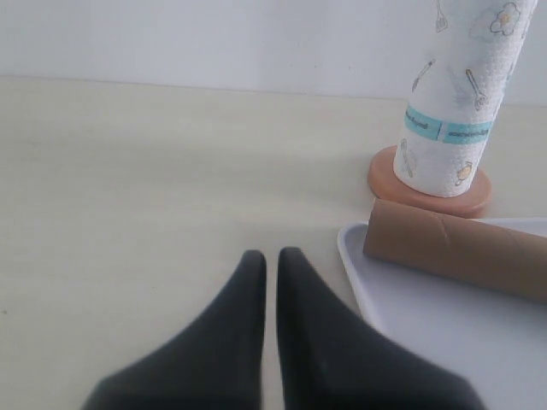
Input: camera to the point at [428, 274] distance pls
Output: Approx. 14.3 in
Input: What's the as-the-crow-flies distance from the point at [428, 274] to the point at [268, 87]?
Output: Approx. 16.4 in
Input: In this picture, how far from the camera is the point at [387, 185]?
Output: Approx. 17.5 in
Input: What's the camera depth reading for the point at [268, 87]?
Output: Approx. 26.7 in
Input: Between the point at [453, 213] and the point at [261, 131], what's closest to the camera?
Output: The point at [453, 213]
